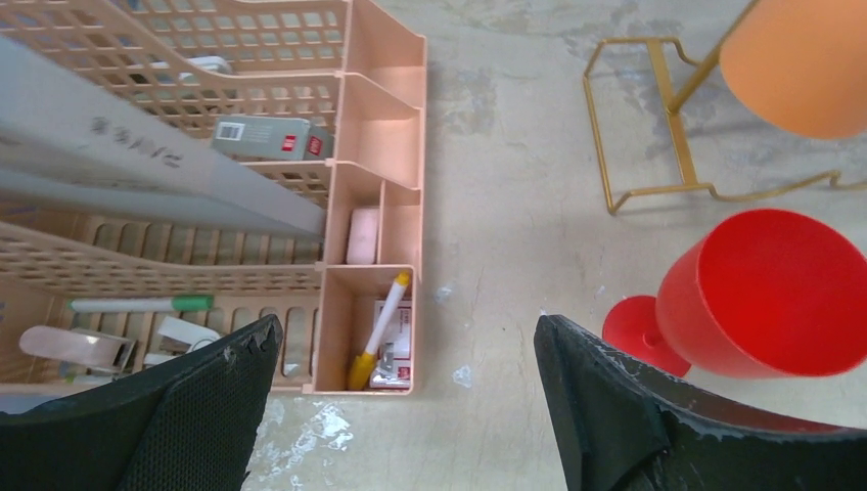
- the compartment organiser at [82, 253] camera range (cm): 26.9
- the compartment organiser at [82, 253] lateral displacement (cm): 21.3 left
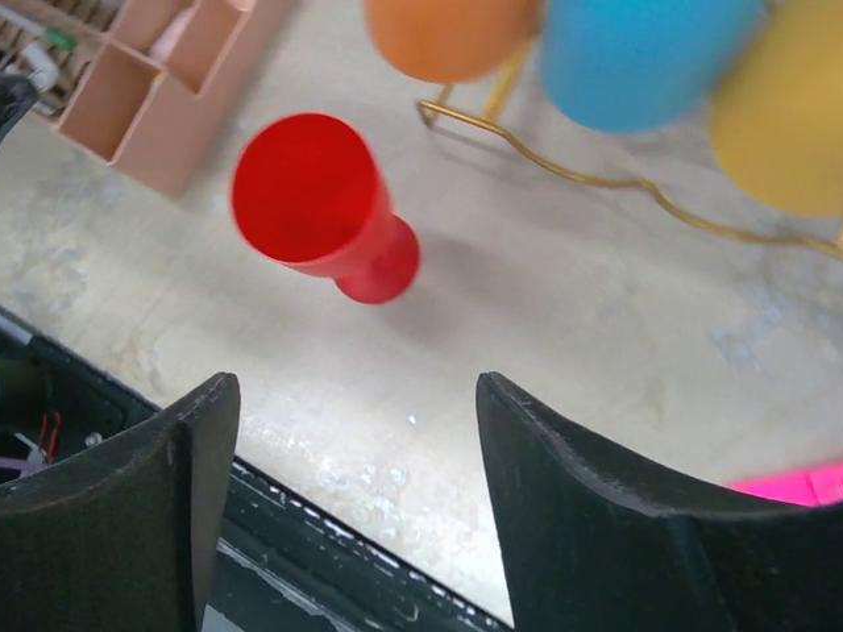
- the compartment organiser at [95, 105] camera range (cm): 45.4
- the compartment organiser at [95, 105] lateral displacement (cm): 21.3 left
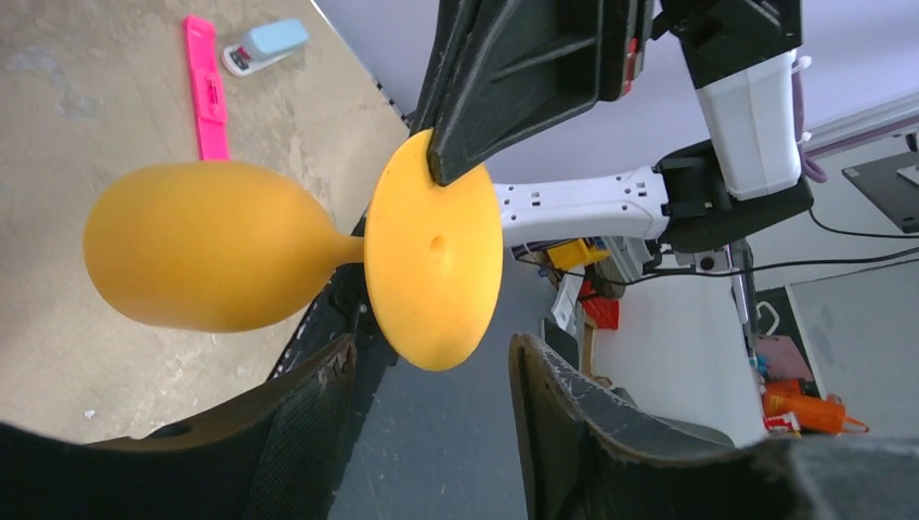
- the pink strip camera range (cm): 43.0
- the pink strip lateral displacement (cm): 23.2 left
